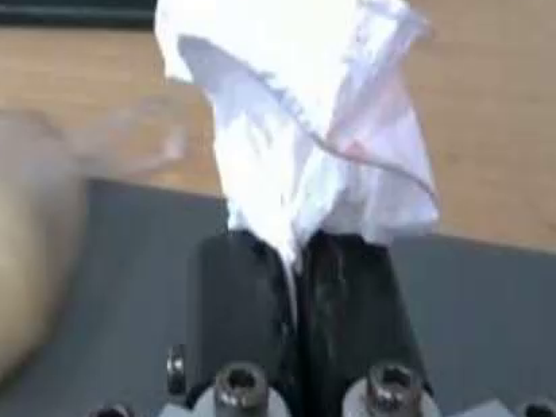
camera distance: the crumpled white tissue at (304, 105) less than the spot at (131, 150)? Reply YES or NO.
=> YES
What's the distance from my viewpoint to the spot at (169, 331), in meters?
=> 0.24 m
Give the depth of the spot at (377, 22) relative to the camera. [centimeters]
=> 12 cm
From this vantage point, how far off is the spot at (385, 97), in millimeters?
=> 120 mm
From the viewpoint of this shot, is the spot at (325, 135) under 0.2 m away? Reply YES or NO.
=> YES
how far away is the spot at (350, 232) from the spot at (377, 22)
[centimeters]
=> 3 cm
